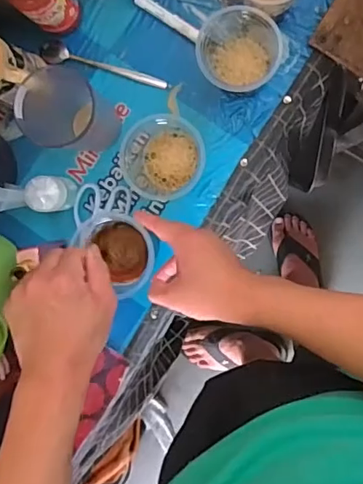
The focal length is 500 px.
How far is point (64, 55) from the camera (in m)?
0.636
